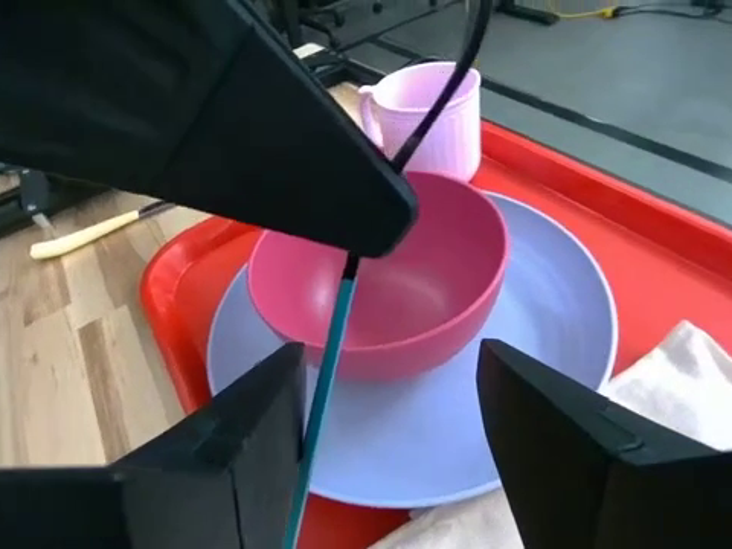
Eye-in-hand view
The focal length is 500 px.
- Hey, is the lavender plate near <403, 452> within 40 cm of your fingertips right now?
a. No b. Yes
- b. Yes
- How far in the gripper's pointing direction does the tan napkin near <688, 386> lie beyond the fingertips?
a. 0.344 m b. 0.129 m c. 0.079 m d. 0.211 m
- b. 0.129 m
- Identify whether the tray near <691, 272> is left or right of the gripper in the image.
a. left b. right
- b. right
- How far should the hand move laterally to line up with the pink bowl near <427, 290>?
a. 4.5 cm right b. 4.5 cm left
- a. 4.5 cm right
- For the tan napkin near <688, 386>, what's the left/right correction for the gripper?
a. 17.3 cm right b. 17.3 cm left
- a. 17.3 cm right
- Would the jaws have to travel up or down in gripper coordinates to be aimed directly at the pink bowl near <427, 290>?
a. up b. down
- b. down
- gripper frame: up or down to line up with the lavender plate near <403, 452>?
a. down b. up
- a. down
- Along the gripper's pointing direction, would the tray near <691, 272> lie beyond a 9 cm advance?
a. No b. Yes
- b. Yes
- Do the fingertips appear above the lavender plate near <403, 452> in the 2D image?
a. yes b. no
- a. yes
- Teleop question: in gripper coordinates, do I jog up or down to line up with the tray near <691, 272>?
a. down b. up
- a. down
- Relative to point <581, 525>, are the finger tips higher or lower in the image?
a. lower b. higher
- b. higher
